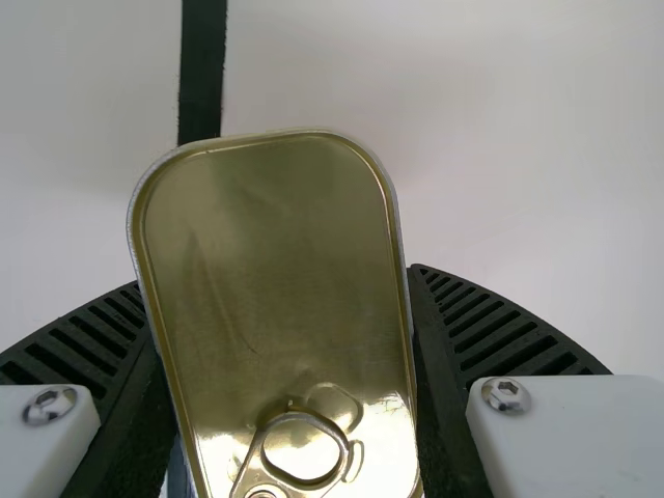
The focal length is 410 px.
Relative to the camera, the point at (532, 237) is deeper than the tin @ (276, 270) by thirteen centimetres.
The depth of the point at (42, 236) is seventeen centimetres.
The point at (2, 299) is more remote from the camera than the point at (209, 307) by nine centimetres.
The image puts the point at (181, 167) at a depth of eight centimetres.
